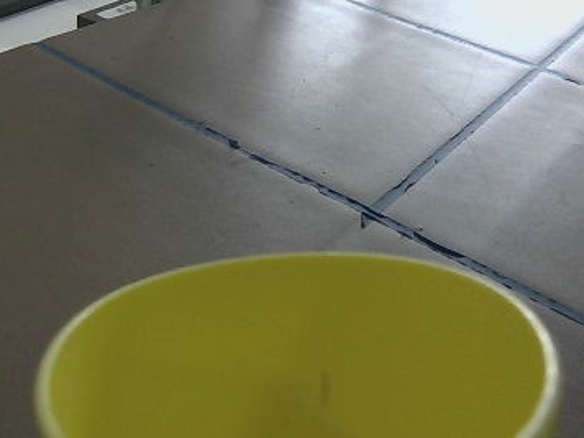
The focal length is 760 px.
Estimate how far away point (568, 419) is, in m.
0.429
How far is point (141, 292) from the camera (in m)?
0.127
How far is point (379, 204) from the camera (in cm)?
59.5
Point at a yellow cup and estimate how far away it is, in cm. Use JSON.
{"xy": [301, 389], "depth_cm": 13.1}
